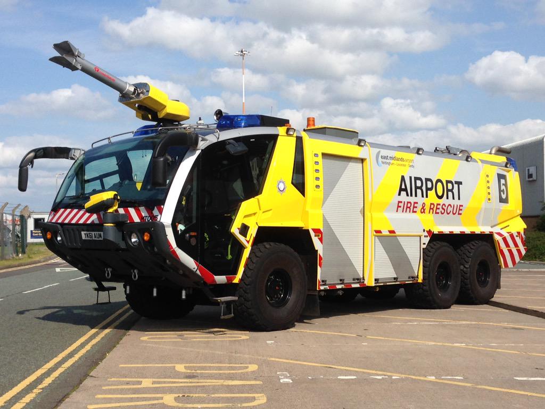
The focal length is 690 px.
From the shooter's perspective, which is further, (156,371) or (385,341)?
(385,341)

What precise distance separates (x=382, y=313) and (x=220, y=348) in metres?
4.53

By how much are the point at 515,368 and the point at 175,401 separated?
3.60 m

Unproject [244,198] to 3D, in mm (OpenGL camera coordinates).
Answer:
(-385, 83, -9320)

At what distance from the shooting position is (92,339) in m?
8.95

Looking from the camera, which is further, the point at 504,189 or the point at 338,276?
the point at 504,189

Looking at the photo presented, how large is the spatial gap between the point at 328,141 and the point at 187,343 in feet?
12.6

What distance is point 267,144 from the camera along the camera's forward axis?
384 inches

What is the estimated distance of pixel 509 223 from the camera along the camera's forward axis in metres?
14.5

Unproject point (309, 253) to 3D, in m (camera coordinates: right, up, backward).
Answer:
(0.55, -0.74, -10.30)

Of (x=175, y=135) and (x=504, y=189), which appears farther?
(x=504, y=189)

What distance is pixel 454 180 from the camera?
13125 millimetres

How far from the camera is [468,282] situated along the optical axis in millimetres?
13062

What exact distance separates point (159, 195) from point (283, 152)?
82.4 inches

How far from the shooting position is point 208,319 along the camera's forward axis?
1120 cm

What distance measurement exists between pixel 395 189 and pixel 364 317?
2.22 metres

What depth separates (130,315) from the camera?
1158 cm

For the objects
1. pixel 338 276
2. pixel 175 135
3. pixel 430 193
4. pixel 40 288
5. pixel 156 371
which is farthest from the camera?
pixel 40 288

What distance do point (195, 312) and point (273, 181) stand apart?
144 inches

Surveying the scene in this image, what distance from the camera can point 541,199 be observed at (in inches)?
1650

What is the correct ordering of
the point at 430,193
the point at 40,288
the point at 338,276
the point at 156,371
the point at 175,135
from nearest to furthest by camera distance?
the point at 156,371
the point at 175,135
the point at 338,276
the point at 430,193
the point at 40,288

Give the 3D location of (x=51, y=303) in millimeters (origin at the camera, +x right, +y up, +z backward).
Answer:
(-4254, -1904, -13281)

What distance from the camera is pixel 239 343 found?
28.5 feet
